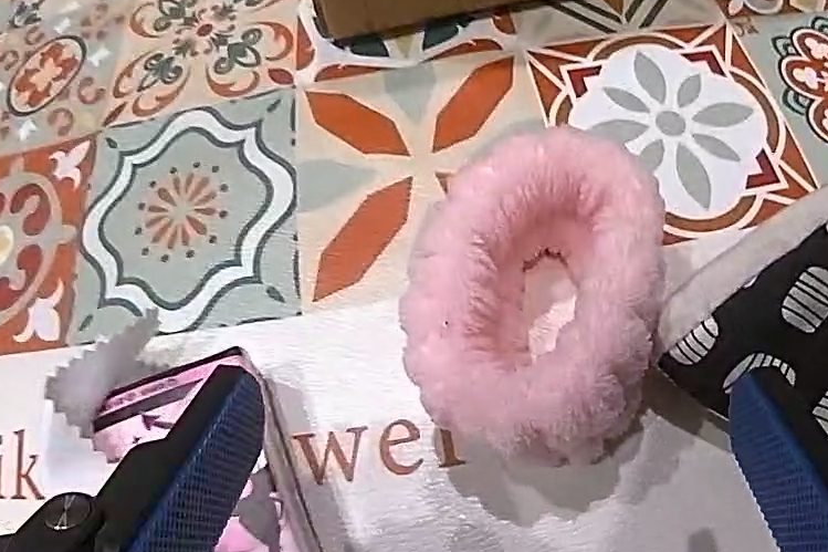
If the photo is rotated 90 degrees clockwise, which ends up farther left: the fluffy pink scrunchie at (568, 196) or the small pink packet at (268, 545)? -> The small pink packet.
Starting at the fluffy pink scrunchie at (568, 196) in the picture, which horizontal direction leads toward the small pink packet at (268, 545), left or right? -> Left.
Scanning the image from left to right, is the fluffy pink scrunchie at (568, 196) passed before the small pink packet at (268, 545)? -> No.
